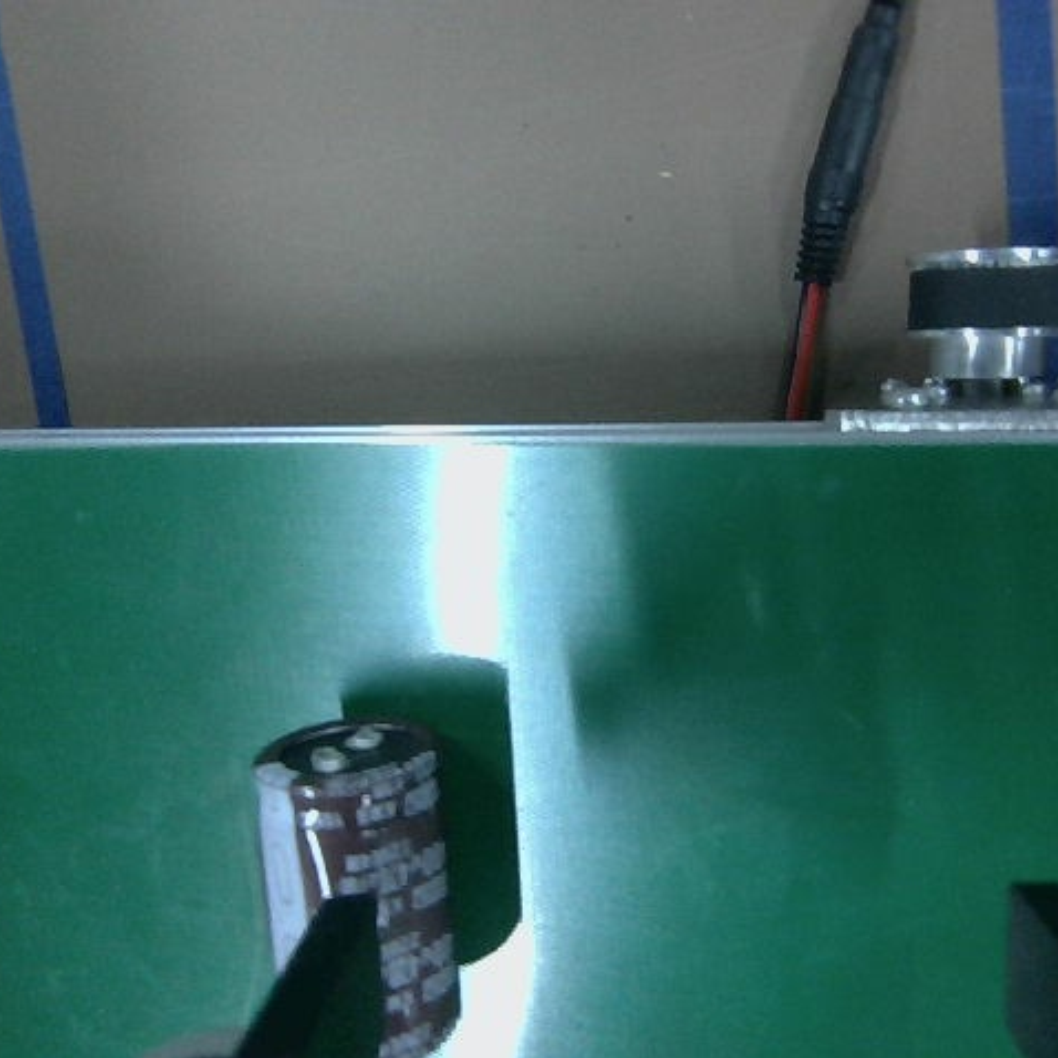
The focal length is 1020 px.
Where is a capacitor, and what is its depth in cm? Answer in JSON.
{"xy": [350, 828], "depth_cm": 16.9}
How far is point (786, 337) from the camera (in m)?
0.223
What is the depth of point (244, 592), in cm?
18.9
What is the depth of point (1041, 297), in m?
0.165
